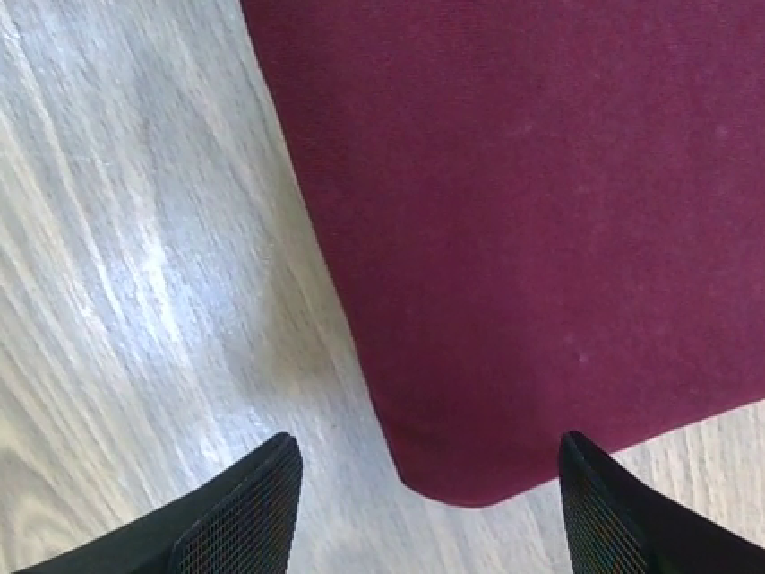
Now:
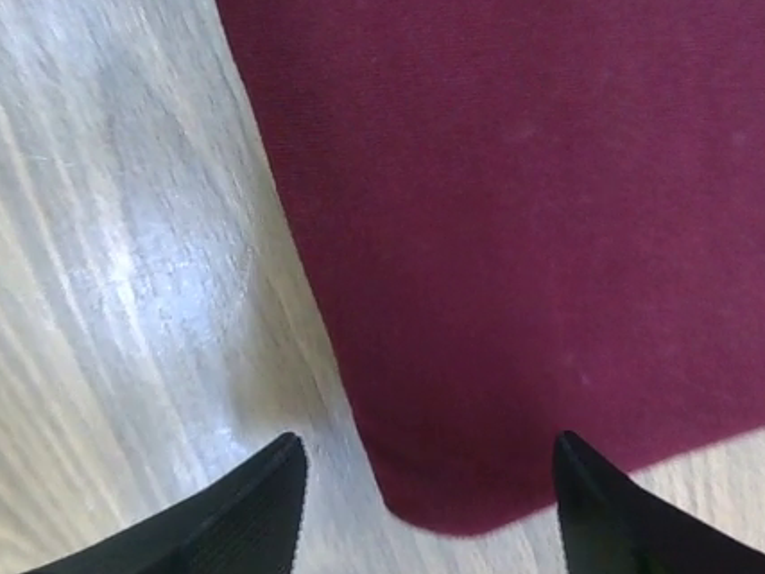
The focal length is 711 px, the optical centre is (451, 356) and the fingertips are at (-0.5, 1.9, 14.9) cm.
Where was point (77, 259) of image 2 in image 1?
[114, 250]
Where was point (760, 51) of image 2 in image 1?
[739, 51]
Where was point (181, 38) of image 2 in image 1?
[210, 47]
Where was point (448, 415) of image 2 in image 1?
[457, 392]
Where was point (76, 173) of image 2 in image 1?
[113, 171]
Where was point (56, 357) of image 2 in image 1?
[94, 343]
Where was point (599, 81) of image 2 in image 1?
[591, 81]
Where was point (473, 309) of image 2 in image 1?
[479, 292]
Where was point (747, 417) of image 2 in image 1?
[736, 392]
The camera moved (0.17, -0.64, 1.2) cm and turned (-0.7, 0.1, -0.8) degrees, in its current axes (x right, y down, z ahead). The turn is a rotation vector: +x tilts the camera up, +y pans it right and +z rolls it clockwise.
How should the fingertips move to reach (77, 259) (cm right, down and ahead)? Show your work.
In image 1: (114, 250)
Lens distortion: small
With the camera's turn undone = (114, 250) rotated by (0.7, -0.1, 0.8) degrees = (113, 236)
Parallax in x = 113 - 77 = 36 px
Pixels from centre = 113 - 451 = -338 px
Depth = (focal length * move right - pixels from centre * move ahead) / parallax = (711 * 0.17 - (-338) * 1.2) / 36 = (120.87 - (-405.6)) / 36 = 526.47 / 36 = 14.6 cm
Right of the camera = (x - centre x) * depth / focal length = (77 - 451) * 14.6 / 711 = -7.7 cm
Down from the camera = (y - centre y) * depth / focal length = (259 - 356) * 14.6 / 711 = -2.0 cm
Offset = (right, down, depth) - fingertips = (-7.7, -2.0, 14.6) - (-0.5, 1.9, 14.9) = (-7.2, -3.9, -0.3) cm
Is that point where the fingertips would close? no
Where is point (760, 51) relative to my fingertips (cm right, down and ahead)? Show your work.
In image 1: (739, 51)
Lens distortion: small
With the camera's turn undone = (739, 51) rotated by (0.7, -0.1, 0.8) degrees = (743, 45)
Parallax in x = 743 - 760 = -17 px
Pixels from centre = 743 - 451 = 292 px
Depth = (focal length * move right - pixels from centre * move ahead) / parallax = (711 * 0.17 - 292 * 1.2) / (-17) = (120.87 - 350.4) / (-17) = -229.53 / (-17) = 13.5 cm
Right of the camera = (x - centre x) * depth / focal length = (760 - 451) * 13.5 / 711 = 5.9 cm
Down from the camera = (y - centre y) * depth / focal length = (51 - 356) * 13.5 / 711 = -5.8 cm
Offset = (right, down, depth) - fingertips = (5.9, -5.8, 13.5) - (-0.5, 1.9, 14.9) = (6.4, -7.7, -1.4) cm
Is that point where the fingertips would close? no
